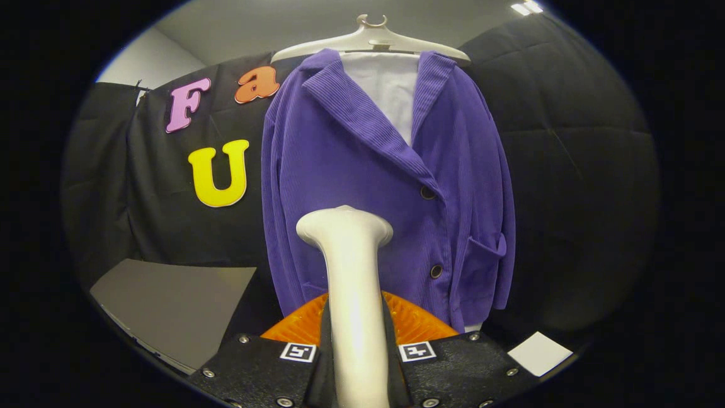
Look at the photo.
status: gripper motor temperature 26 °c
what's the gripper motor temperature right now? the gripper motor is at 26 °c.
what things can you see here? there's a purple jacket, a pale hanger, three colourful letters, black cloth, a grey panel, a small white square and a gripper with a white piece in the middle.
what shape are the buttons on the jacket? round
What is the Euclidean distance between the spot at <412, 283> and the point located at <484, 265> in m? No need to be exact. Estimated: 0.12 metres.
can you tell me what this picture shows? a wide-angle view of a purple jacket on a hanger against black fabric, with colourful letters to the left and part of a gripper in front.
